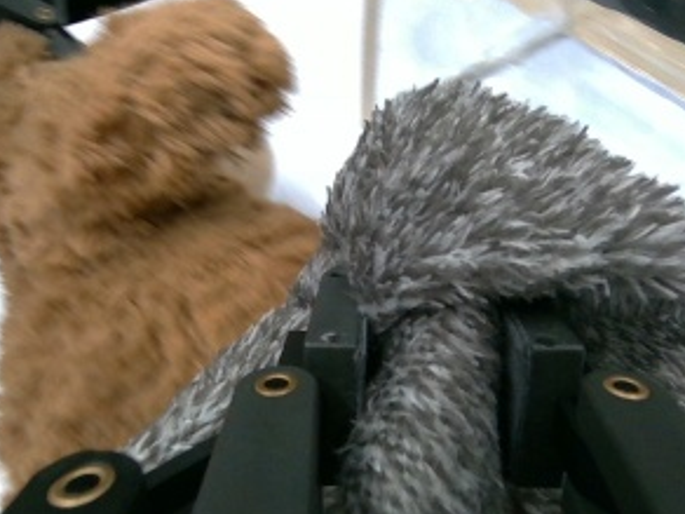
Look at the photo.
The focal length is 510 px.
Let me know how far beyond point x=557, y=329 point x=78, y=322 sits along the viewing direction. Depth-wise, point x=78, y=322 exceeds point x=557, y=329 by 9 centimetres.
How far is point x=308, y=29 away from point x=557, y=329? Measured point to point, point x=308, y=29 and point x=557, y=329 are 45 centimetres apart.
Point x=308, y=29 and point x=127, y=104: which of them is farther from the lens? Ranking point x=308, y=29 and point x=127, y=104 by depth, the farther comes out as point x=308, y=29.
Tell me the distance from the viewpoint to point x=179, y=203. From where the picture was taken, point x=179, y=203 is about 17 centimetres away.
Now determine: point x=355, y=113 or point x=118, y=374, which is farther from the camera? Depth comparison of point x=355, y=113 and point x=118, y=374: the farther is point x=355, y=113.
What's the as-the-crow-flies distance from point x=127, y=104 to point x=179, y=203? A string stretched from point x=127, y=104 to point x=179, y=203 would measure 3 centimetres.
